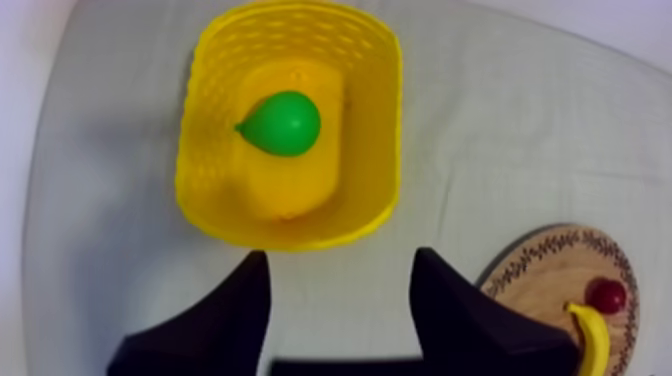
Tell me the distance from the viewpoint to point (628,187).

~464 millimeters

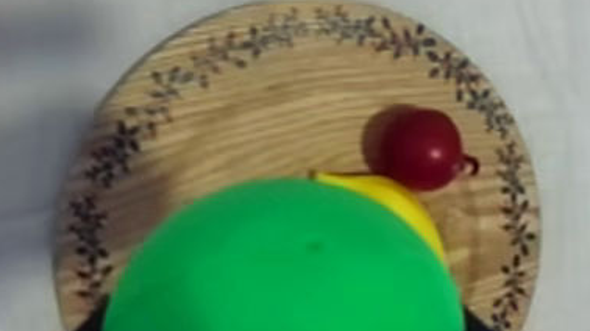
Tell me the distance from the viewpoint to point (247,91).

~362 millimeters

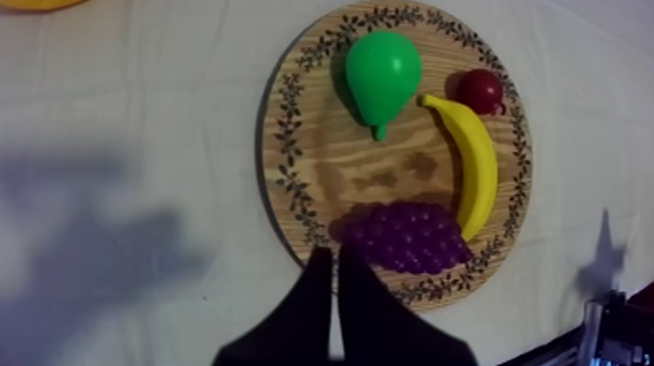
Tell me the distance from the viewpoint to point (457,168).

~411 millimeters

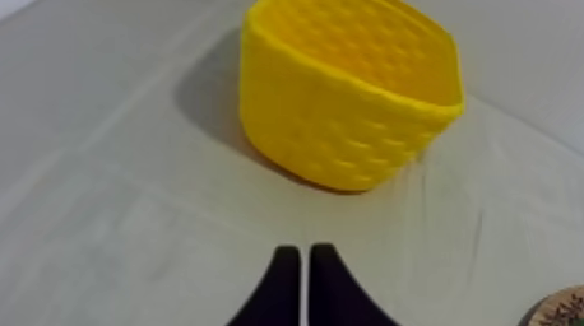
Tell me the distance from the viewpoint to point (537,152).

~599 millimeters

